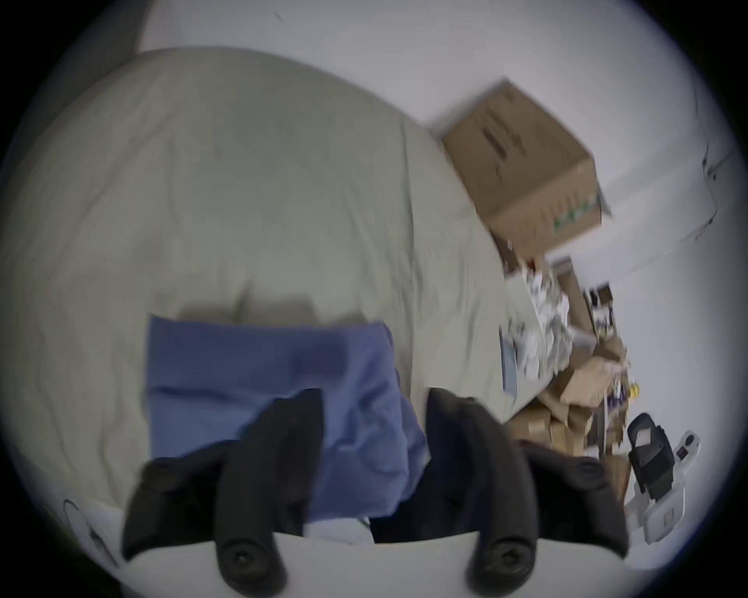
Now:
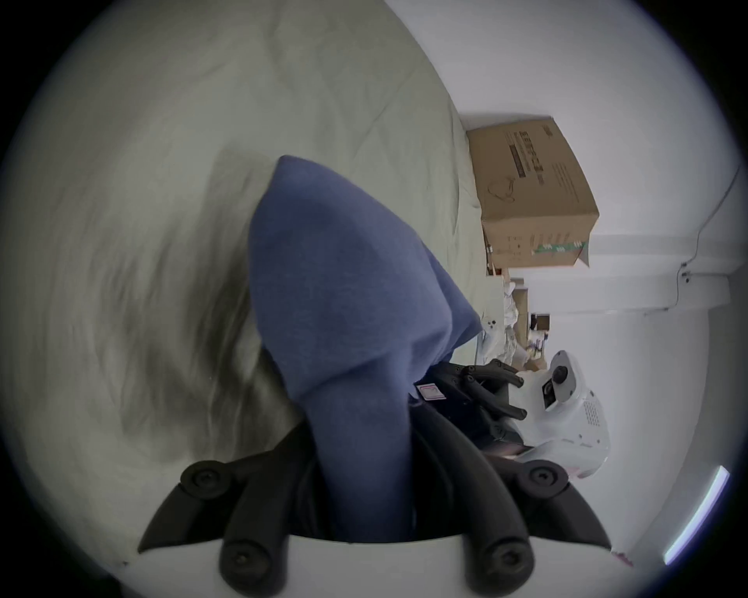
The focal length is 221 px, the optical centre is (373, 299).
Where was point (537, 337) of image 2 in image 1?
[603, 313]
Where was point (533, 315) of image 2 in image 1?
[592, 291]
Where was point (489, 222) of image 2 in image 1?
[492, 218]
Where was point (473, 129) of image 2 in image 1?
[447, 132]
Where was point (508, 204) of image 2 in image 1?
[502, 192]
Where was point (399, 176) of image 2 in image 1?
[300, 255]
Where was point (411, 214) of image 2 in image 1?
[323, 280]
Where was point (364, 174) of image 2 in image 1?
[255, 278]
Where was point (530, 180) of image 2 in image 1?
[513, 156]
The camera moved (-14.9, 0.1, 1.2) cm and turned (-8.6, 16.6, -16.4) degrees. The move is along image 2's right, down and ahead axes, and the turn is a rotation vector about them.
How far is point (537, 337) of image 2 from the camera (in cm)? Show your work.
Match in image 1: (603, 313)
Lens distortion: too large to triangulate
Depth ~ 226.0 cm
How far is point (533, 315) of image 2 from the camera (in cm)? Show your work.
Match in image 1: (592, 291)
Lens distortion: too large to triangulate
Depth ~ 231.6 cm
